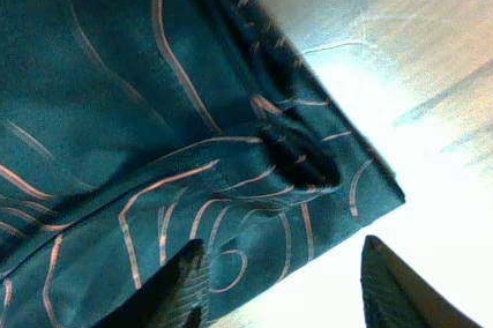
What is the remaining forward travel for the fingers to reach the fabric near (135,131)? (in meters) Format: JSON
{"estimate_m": 0.041}
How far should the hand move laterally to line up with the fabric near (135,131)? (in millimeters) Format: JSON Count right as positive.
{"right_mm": -49}
